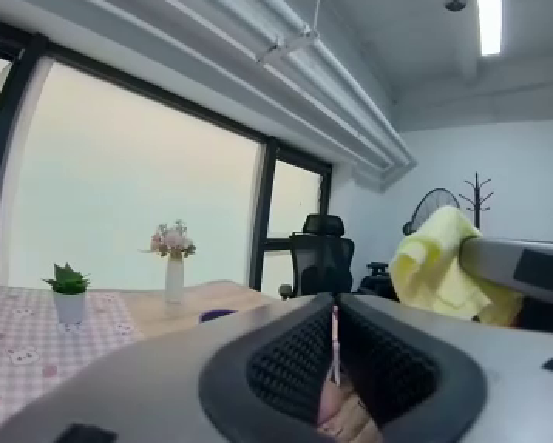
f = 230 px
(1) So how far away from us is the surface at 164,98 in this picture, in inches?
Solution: 51.0 inches.
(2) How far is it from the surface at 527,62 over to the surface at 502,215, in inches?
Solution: 88.1 inches.
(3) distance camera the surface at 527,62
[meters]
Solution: 1.492 meters.
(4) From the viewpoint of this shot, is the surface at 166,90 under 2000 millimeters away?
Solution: Yep.
